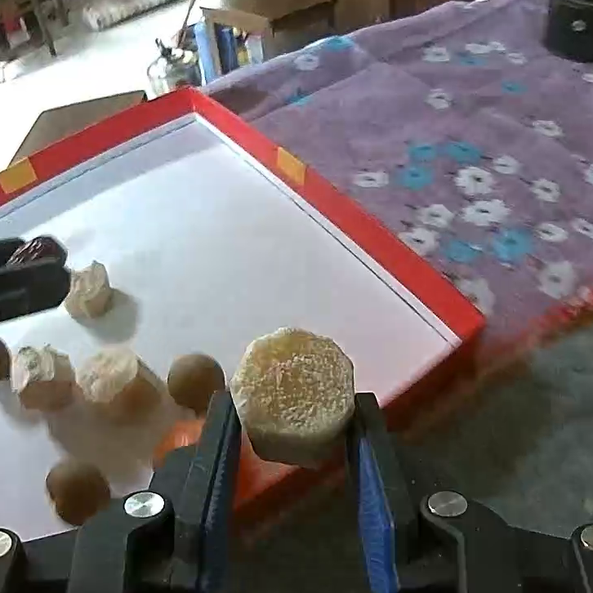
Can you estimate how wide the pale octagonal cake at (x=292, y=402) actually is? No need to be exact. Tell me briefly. Best guess: 0.03 m.
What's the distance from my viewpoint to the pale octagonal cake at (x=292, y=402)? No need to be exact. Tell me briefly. 0.11 m, roughly.
